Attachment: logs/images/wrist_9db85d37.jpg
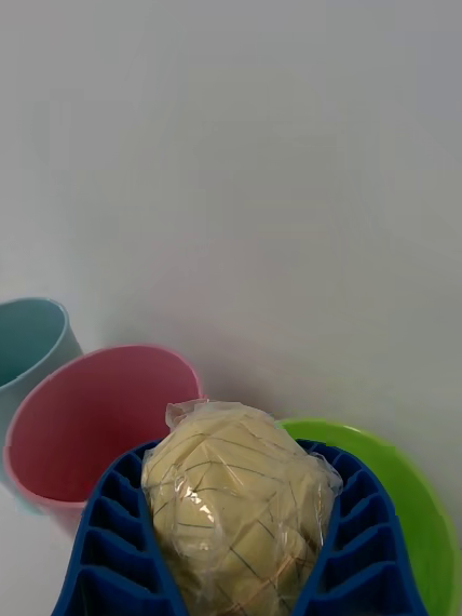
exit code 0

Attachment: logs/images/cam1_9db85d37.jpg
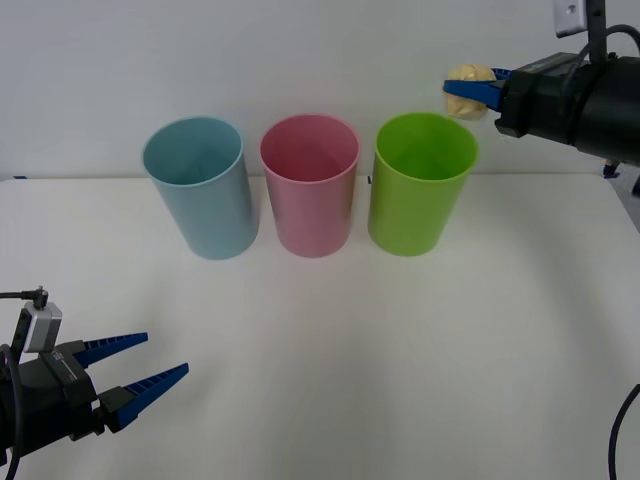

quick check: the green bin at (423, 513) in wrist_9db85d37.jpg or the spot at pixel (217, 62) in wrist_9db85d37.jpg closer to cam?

The green bin at (423, 513) in wrist_9db85d37.jpg

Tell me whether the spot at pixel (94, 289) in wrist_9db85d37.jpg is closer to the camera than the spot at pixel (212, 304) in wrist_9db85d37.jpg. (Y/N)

N

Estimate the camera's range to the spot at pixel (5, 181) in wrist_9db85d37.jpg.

60.0 cm

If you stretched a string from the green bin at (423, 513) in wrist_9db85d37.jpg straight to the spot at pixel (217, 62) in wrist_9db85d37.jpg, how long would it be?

35.2 cm

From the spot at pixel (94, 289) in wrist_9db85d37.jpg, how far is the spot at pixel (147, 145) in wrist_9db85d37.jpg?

26.5 cm

